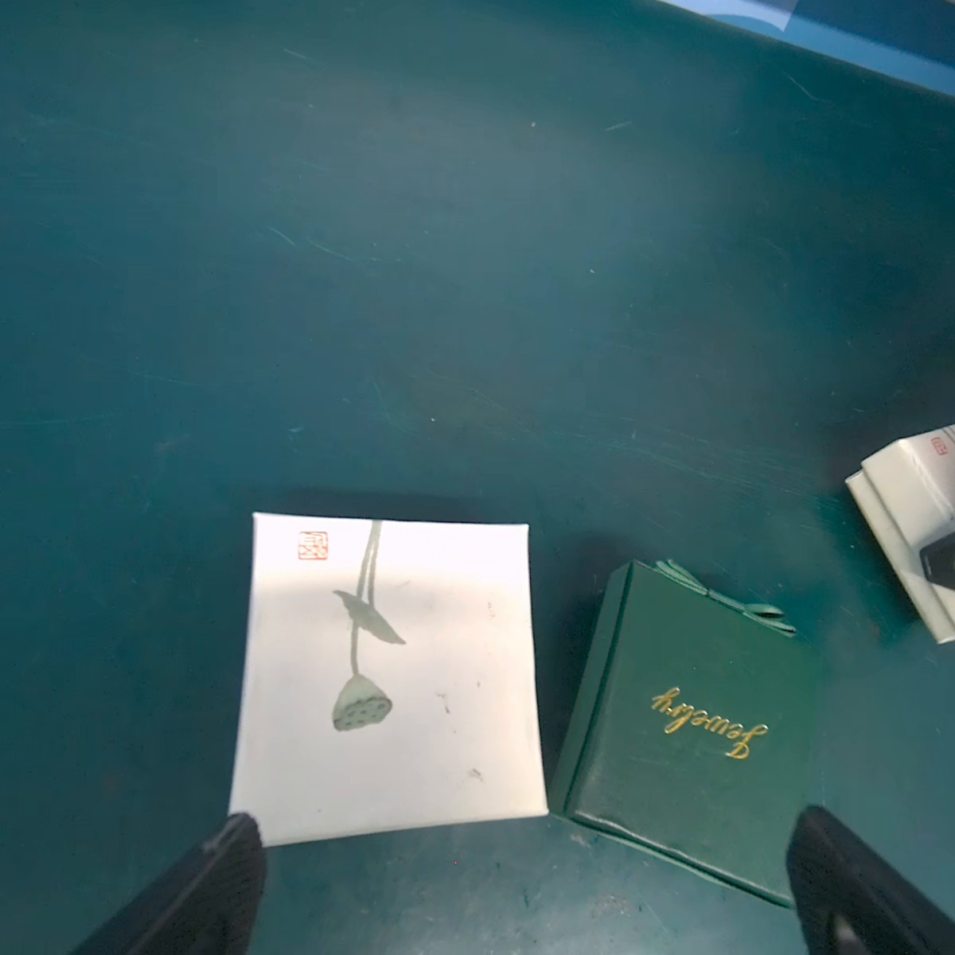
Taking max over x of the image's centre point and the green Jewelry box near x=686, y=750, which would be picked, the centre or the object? the object
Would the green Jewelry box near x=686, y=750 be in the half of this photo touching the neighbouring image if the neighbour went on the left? no
